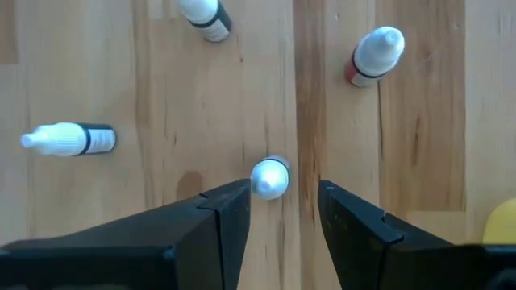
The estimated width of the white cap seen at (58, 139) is 0.6 inches.
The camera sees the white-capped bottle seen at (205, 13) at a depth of 4.9 inches.
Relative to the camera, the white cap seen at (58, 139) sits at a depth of 5.1 inches.
